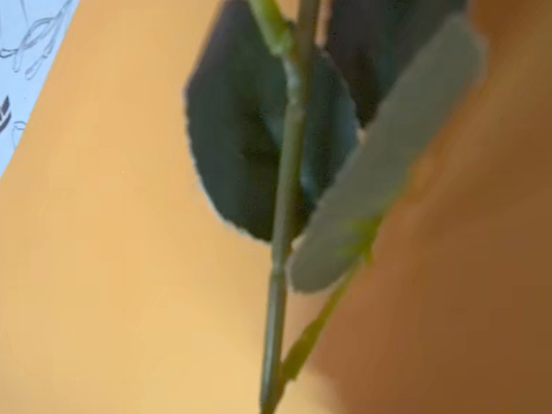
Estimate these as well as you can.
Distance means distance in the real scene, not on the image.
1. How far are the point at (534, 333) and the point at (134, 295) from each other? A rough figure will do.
Straight line: 11 cm.
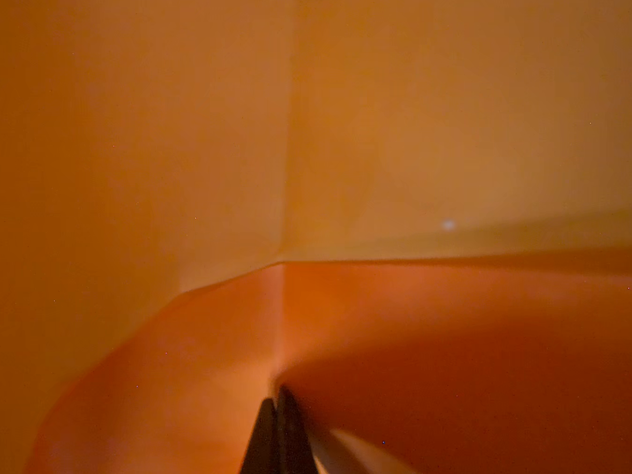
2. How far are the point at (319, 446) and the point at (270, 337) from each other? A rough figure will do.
Straight line: 3 cm.
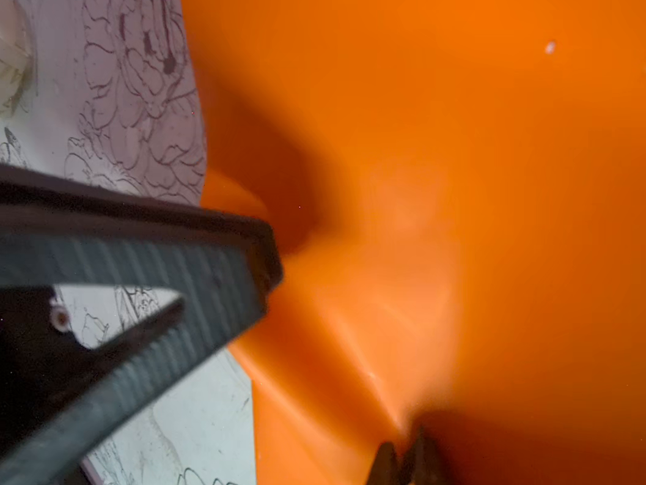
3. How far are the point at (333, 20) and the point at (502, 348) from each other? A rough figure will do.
Straight line: 6 cm.
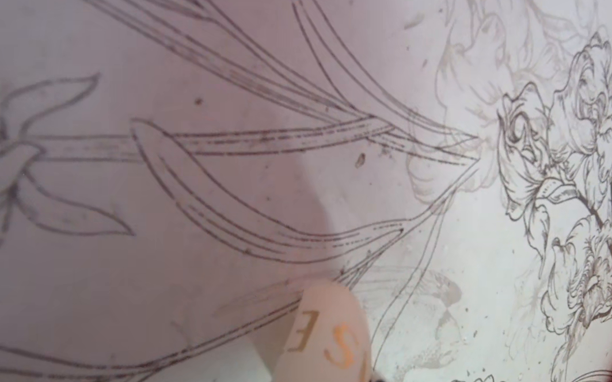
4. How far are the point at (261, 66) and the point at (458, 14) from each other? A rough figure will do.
Straight line: 7 cm.
